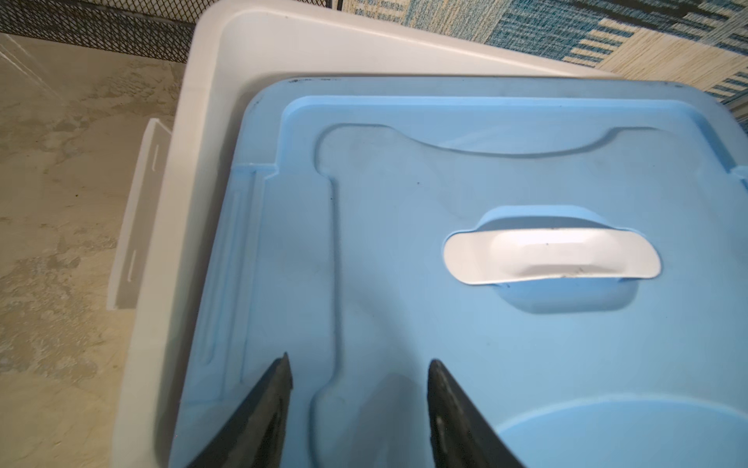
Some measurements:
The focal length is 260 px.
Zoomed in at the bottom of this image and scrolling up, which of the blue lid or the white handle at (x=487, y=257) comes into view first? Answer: The blue lid.
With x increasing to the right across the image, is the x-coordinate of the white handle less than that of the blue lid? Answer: Yes.
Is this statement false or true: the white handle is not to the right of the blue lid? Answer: True.
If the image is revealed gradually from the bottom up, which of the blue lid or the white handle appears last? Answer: The white handle.
